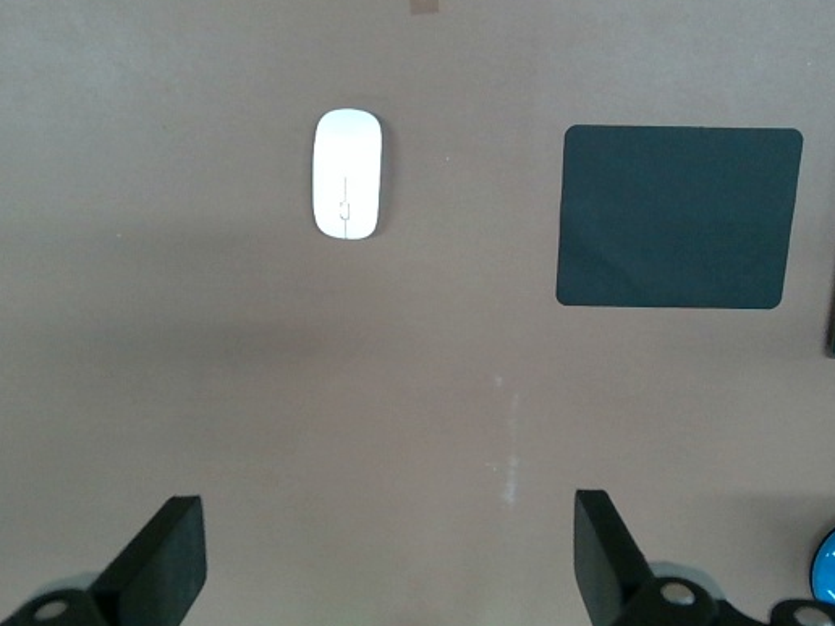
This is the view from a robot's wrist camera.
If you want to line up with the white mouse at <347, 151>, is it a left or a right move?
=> left
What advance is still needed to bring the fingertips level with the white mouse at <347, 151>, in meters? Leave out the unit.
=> 0.389
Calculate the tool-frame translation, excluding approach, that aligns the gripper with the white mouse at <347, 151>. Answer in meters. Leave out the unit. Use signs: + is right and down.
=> [-0.064, -0.129]
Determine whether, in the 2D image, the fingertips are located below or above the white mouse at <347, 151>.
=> below
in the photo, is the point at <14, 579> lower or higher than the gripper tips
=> lower
